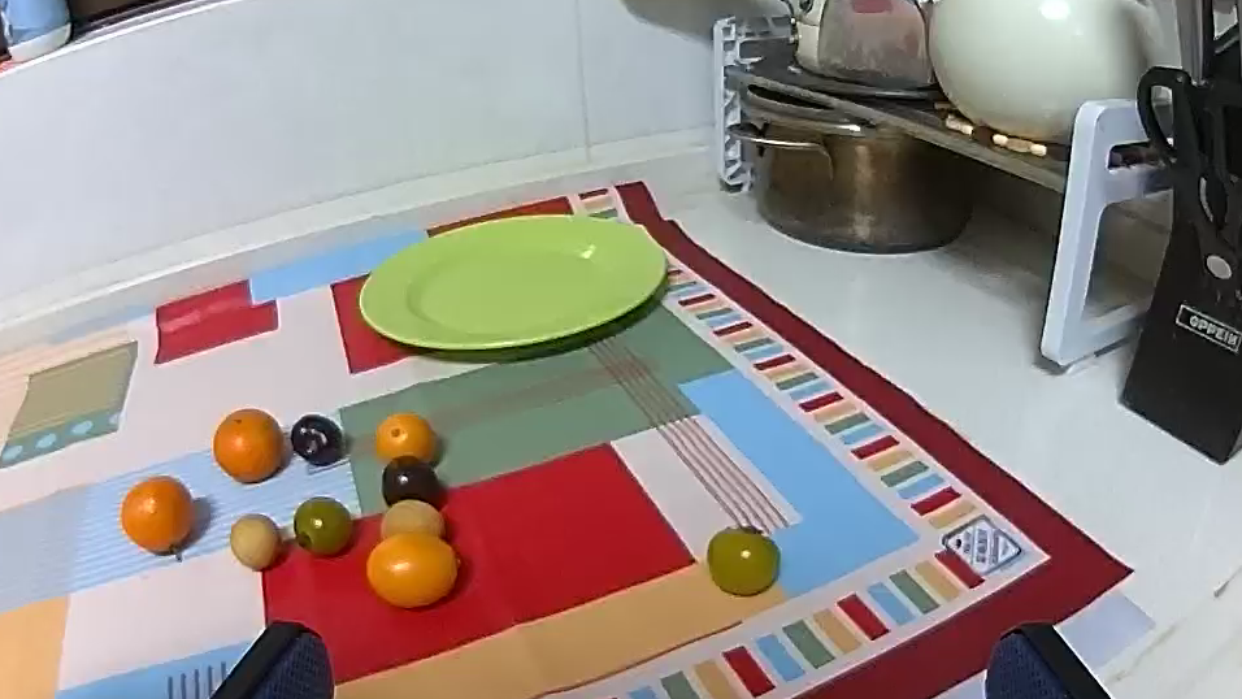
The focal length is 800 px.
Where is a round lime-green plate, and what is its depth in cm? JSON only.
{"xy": [506, 283], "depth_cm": 58.1}
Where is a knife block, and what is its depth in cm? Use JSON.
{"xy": [1228, 359], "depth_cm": 35.1}
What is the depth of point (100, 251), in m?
0.538
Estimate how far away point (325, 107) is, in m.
0.576
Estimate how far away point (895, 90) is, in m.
0.525
